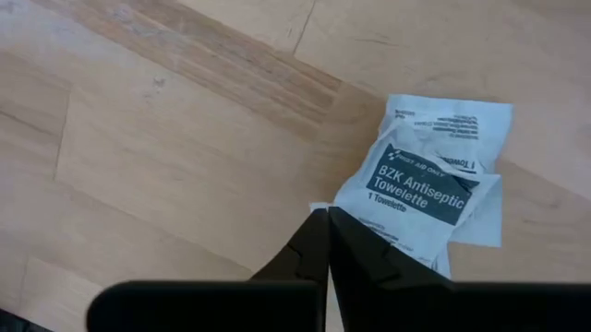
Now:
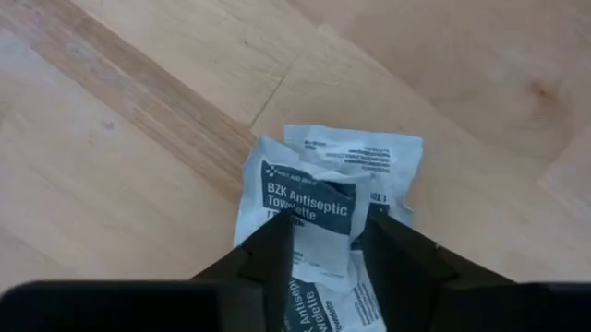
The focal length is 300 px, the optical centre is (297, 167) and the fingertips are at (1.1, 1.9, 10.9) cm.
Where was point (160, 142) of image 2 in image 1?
[210, 87]
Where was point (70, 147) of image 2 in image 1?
[130, 110]
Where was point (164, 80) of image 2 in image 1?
[203, 25]
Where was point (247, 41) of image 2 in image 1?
out of view
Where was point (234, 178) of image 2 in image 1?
[287, 108]
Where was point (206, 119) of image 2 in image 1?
[251, 55]
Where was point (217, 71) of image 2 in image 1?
[252, 3]
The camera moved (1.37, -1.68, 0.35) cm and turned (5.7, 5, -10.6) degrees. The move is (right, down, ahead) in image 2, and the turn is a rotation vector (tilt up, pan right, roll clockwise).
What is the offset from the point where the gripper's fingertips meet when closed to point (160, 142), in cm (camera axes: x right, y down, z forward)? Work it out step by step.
Same point in image 1: (210, 87)
Lens distortion: small
With the camera's turn undone = (210, 87) rotated by (-5.7, -5, 10.6) degrees = (197, 99)
Shift in y = 99 - 142 = -43 px
Pixels from centre = 99 - 167 = -68 px
Depth = (focal length · move down - pixels from centre · move ahead) / shift = (300 · (-1.68) - (-68) · 0.35) / (-43) = (-504 - (-23.8)) / (-43) = -480.2 / (-43) = 11.2 cm
Right of the camera = (x - centre x) · depth / focal length = (160 - 297) · 11.2 / 300 = -5.1 cm
Down from the camera = (y - centre y) · depth / focal length = (142 - 167) · 11.2 / 300 = -0.9 cm
Offset = (right, down, depth) - fingertips = (-5.1, -0.9, 11.2) - (1.1, 1.9, 10.9) = (-6.2, -2.8, 0.3) cm
If I closed now, would that point be between the fingertips? no
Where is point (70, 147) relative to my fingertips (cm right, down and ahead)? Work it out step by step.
Same point in image 1: (130, 110)
Lens distortion: small
With the camera's turn undone = (130, 110) rotated by (-5.7, -5, 10.6) degrees = (109, 105)
Shift in y = 105 - 147 = -42 px
Pixels from centre = 105 - 167 = -62 px
Depth = (focal length · move down - pixels from centre · move ahead) / shift = (300 · (-1.68) - (-62) · 0.35) / (-42) = (-504 - (-21.7)) / (-42) = -482.3 / (-42) = 11.5 cm
Right of the camera = (x - centre x) · depth / focal length = (70 - 297) · 11.5 / 300 = -8.7 cm
Down from the camera = (y - centre y) · depth / focal length = (147 - 167) · 11.5 / 300 = -0.8 cm
Offset = (right, down, depth) - fingertips = (-8.7, -0.8, 11.5) - (1.1, 1.9, 10.9) = (-9.8, -2.7, 0.6) cm
If I closed now, would that point be between the fingertips? no
